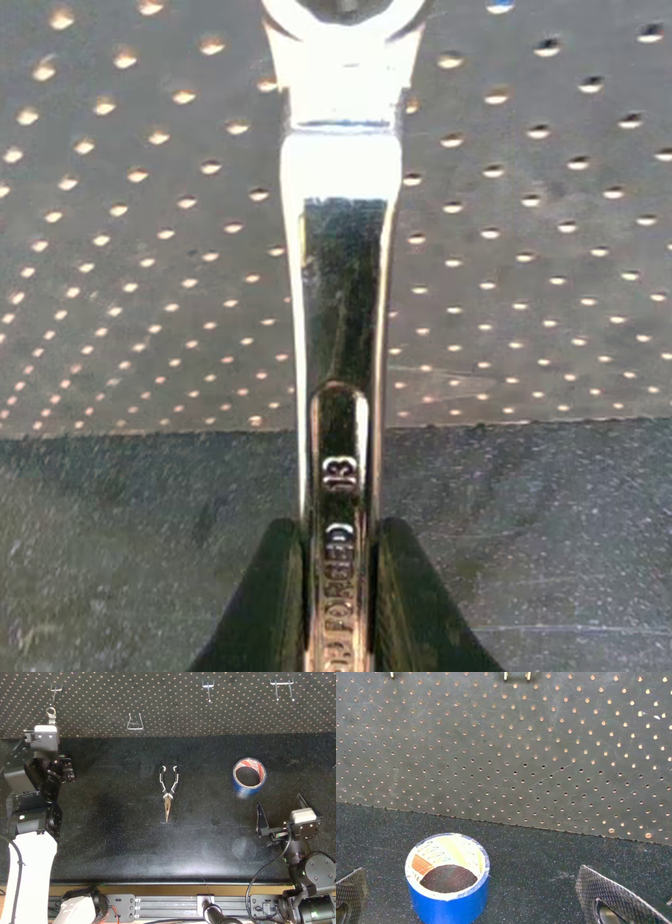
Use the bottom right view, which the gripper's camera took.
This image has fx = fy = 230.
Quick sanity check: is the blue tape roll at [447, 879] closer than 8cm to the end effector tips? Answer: no
